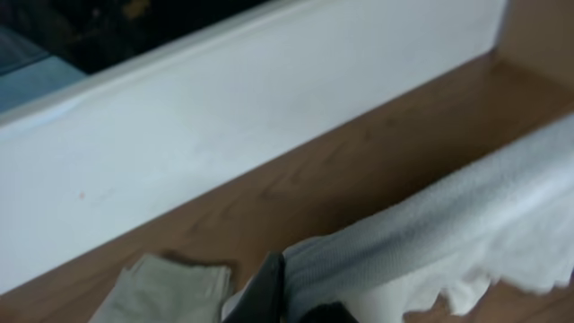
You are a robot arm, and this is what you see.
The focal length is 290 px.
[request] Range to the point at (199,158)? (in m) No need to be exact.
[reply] 0.74 m
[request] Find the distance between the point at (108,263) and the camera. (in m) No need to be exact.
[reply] 0.72 m
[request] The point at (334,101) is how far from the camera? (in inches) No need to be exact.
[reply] 32 in
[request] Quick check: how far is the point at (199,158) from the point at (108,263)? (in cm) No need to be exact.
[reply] 35 cm
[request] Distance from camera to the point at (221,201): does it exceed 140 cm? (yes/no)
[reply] no
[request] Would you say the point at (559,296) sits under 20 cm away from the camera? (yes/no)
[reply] no
